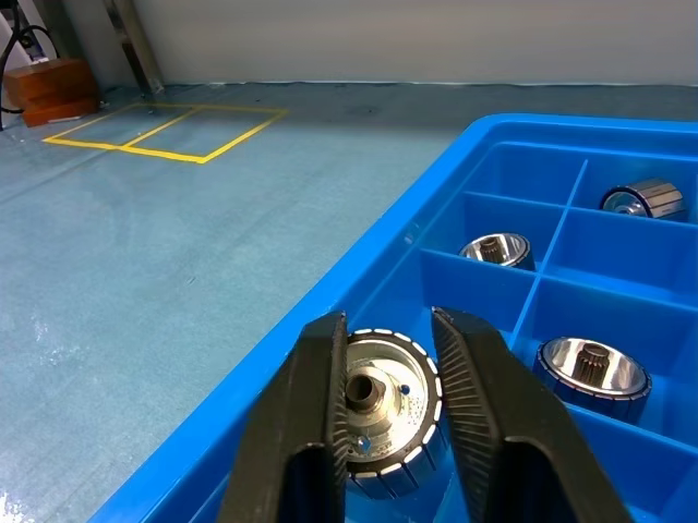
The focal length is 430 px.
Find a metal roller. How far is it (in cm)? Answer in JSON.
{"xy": [394, 384], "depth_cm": 9.7}
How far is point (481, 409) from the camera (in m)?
0.066
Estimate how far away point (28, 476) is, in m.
0.234
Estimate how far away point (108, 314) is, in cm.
34.0
